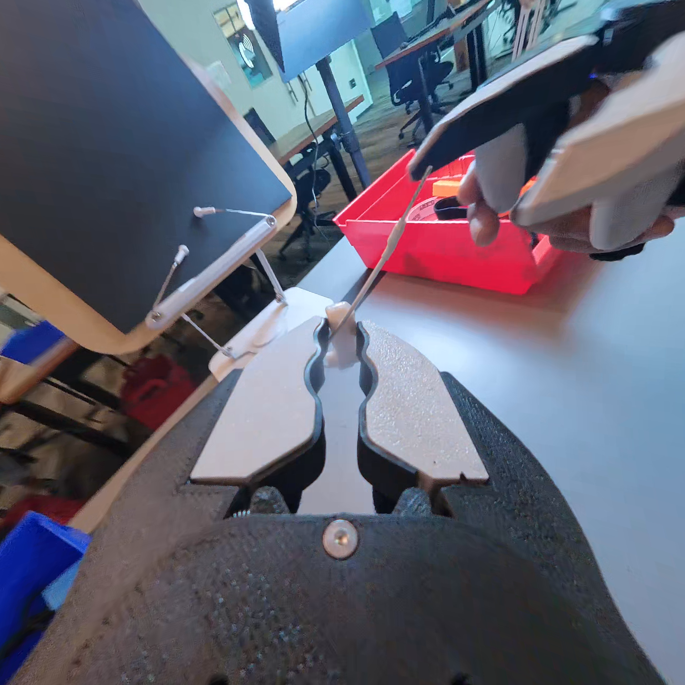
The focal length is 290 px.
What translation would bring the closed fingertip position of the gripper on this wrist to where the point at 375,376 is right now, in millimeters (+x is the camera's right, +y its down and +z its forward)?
(11, 20, -52)

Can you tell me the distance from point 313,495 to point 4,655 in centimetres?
28.7

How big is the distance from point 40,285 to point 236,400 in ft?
1.237

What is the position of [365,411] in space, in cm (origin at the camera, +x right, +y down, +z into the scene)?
(0.6, 1.9, 8.0)

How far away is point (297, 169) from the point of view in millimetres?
1783

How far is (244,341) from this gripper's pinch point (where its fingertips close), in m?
0.423

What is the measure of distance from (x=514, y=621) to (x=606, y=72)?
0.662ft

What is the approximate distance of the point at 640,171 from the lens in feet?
0.266

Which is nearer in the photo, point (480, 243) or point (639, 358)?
point (480, 243)

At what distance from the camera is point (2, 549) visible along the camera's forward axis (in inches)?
11.00

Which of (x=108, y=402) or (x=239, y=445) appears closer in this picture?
(x=239, y=445)

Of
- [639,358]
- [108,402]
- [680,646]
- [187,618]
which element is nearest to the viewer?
[187,618]

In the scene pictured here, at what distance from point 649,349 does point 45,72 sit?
645 millimetres

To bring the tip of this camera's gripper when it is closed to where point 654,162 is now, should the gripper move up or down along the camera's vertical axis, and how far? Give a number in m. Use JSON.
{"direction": "up", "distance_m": 0.041}

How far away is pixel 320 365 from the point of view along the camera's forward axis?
10.4 centimetres

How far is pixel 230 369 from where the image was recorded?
0.494 metres

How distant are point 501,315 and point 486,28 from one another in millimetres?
5311

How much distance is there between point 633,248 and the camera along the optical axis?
0.164 meters

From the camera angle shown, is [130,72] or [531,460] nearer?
[531,460]

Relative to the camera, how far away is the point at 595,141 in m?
0.080

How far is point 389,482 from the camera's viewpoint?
7.1 cm

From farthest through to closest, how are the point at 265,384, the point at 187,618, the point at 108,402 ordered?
the point at 108,402
the point at 265,384
the point at 187,618

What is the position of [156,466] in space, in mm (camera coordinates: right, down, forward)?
(-42, 28, 65)

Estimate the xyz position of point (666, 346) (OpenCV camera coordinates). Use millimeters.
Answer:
(263, 3, 234)

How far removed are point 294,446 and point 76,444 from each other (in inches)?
114.36

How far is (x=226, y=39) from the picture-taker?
3751mm

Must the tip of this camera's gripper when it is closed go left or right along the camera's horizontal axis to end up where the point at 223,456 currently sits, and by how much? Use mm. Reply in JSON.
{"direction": "left", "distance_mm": 28}
